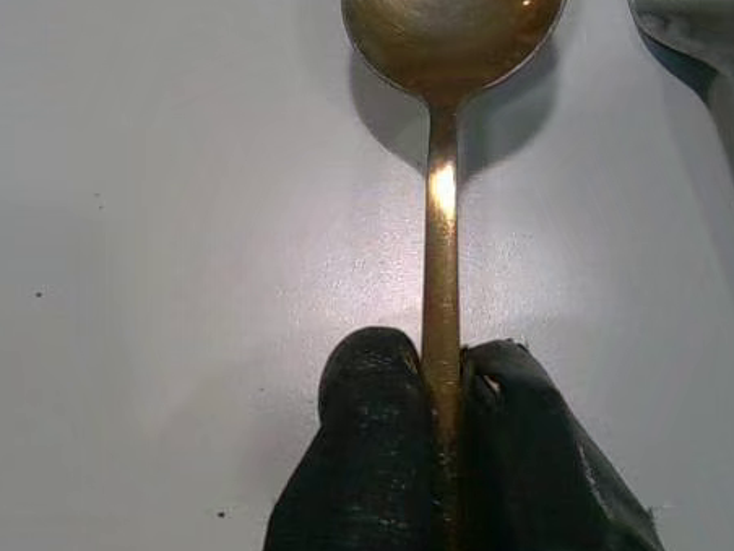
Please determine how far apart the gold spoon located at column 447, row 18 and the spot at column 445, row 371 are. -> 6.5 cm
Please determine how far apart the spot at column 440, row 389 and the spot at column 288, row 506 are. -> 3.4 cm
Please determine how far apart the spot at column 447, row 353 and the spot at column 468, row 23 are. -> 6.1 cm
